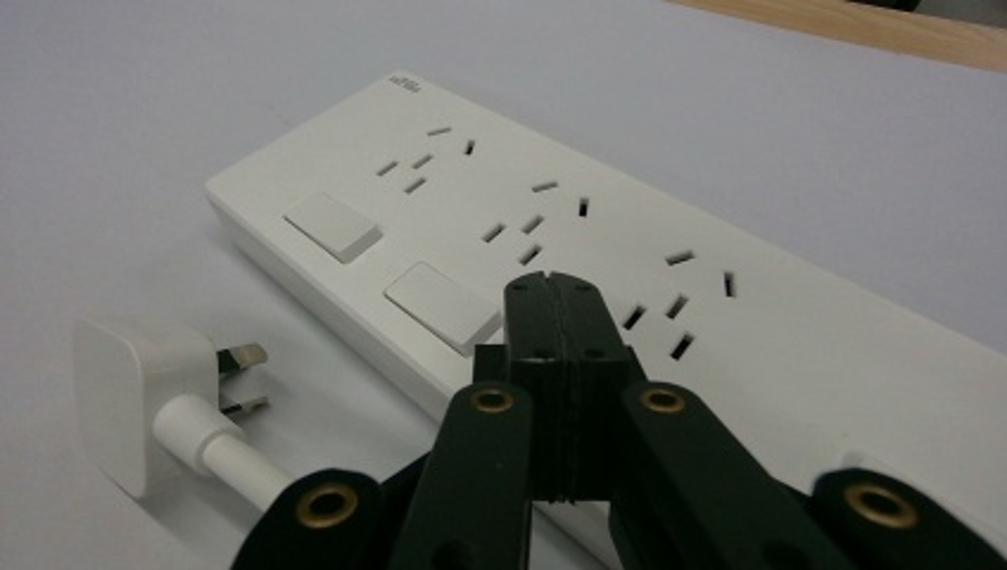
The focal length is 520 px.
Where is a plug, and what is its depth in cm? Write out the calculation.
Location: (153, 366)
Edge pixels: (179, 472), (186, 325)
Size in pixels = √((186 − 179)² + (472 − 325)²) = 147 px
Physical size ≈ 3.1 cm
Depth = focal length × physical size / size in pixels = 520 × 3.1 / 147 = 11.0 cm
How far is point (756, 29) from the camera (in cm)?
25.2
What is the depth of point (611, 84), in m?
0.227
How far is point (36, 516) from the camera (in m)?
0.123
